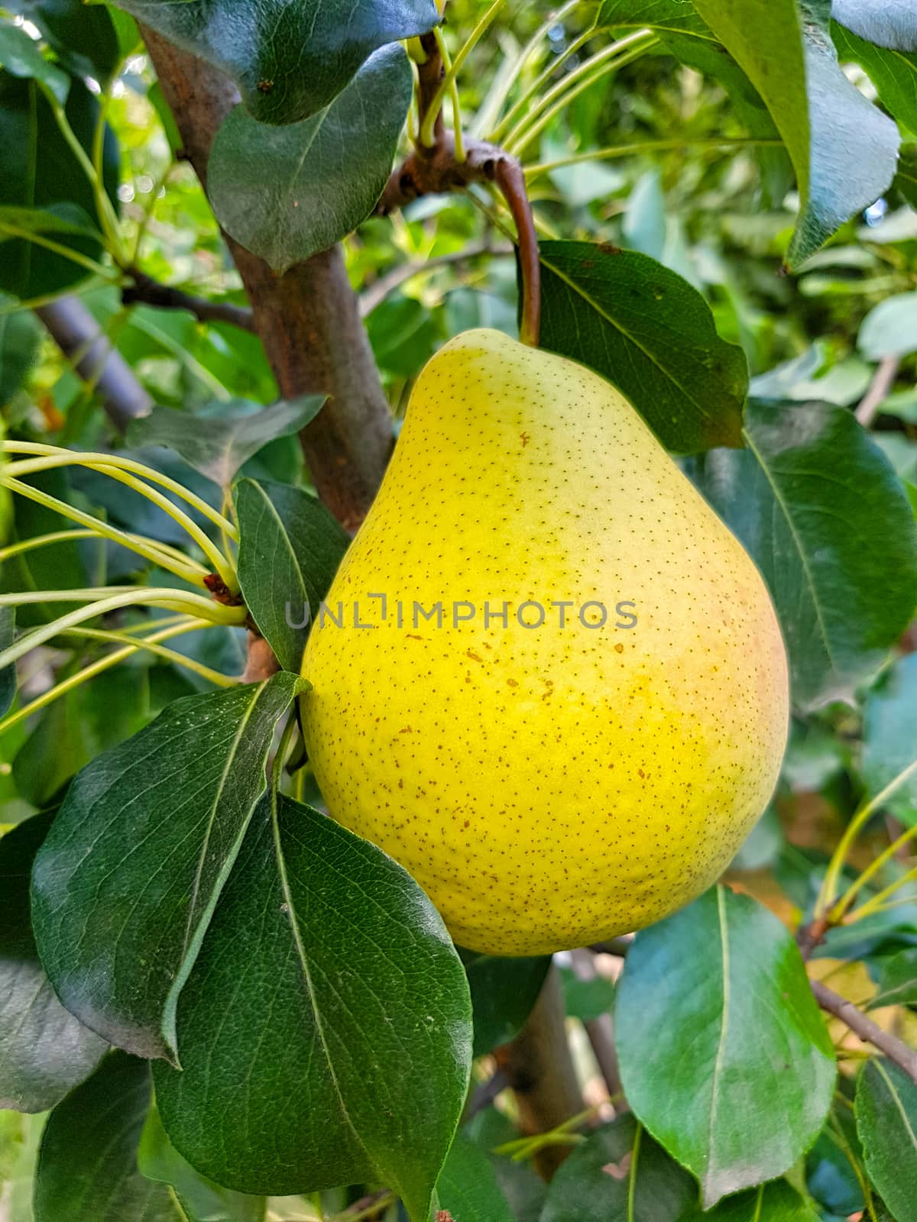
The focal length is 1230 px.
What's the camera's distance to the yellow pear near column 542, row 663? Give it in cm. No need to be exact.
18 cm
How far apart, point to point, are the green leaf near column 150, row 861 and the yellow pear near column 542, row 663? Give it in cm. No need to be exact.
7 cm
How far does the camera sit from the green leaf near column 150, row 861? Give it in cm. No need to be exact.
19 cm
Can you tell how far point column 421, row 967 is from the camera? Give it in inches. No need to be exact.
7 in
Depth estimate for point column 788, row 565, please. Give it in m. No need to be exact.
0.28 m
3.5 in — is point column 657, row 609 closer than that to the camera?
no
